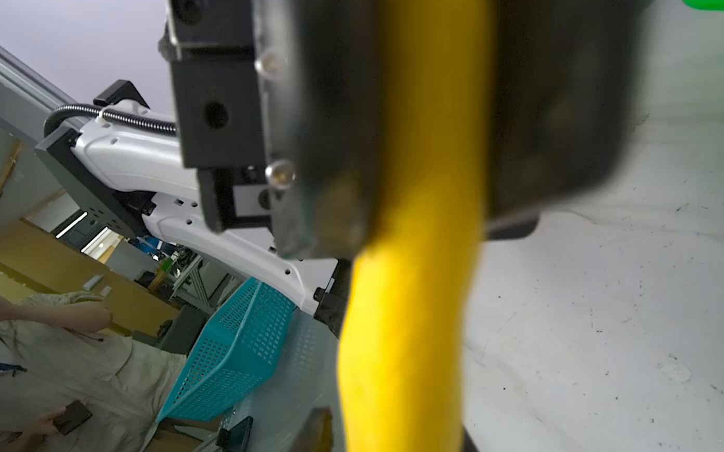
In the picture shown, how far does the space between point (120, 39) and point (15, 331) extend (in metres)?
1.17

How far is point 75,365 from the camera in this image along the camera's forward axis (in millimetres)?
1248

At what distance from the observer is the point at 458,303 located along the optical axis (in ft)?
0.13

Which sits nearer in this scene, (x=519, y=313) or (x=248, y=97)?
(x=248, y=97)

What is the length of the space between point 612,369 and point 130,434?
1536 mm

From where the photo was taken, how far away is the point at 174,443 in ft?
4.51

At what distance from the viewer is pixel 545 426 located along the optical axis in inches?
10.81

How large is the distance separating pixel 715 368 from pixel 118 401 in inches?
62.37

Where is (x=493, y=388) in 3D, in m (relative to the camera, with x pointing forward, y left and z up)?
(0.328, -0.125, -0.144)

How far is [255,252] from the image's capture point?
0.38 meters

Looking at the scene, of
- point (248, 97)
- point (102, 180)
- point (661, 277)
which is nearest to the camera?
point (248, 97)

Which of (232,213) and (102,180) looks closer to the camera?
(232,213)

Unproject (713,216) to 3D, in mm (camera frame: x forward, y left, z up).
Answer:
(264, -279, 7)

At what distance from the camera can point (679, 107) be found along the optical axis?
34.3 centimetres

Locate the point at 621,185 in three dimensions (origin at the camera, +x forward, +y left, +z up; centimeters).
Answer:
(34.6, -26.6, 4.0)

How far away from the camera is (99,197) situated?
12.88 inches

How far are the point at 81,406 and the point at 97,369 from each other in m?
0.14

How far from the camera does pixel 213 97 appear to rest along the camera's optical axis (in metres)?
0.09

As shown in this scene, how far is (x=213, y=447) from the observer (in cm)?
68.4

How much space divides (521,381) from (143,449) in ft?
4.90

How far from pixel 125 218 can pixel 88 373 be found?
1.25 metres

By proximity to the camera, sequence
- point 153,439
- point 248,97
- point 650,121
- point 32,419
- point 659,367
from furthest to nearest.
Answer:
1. point 153,439
2. point 32,419
3. point 650,121
4. point 659,367
5. point 248,97

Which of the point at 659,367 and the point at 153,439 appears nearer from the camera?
the point at 659,367
